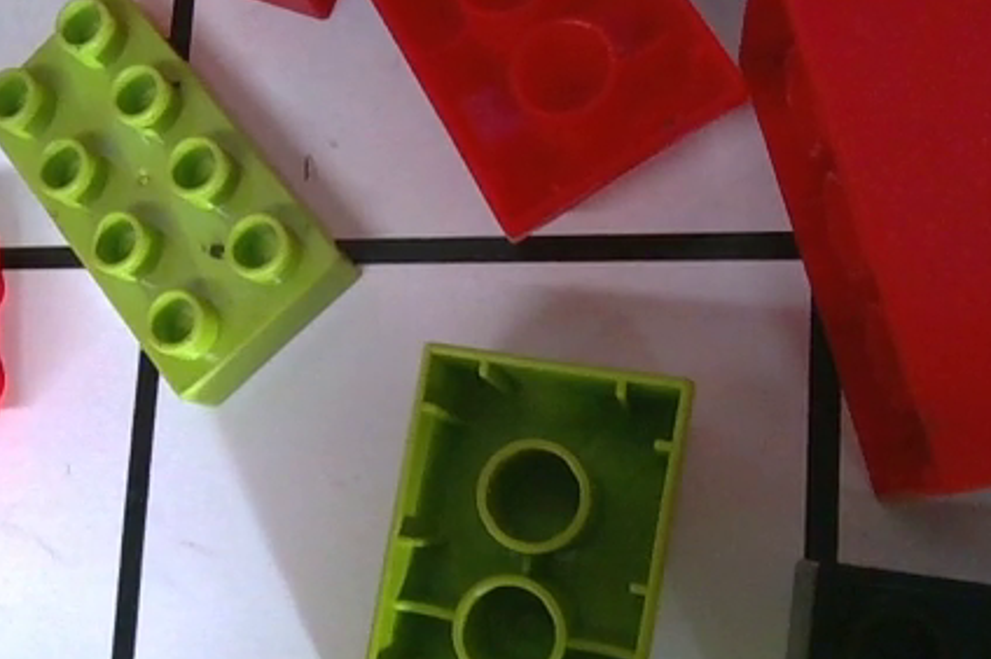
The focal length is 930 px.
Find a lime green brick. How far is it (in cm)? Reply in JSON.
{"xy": [216, 265], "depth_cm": 13.4}
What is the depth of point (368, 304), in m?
0.137
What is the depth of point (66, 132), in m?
0.144
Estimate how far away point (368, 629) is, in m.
0.132
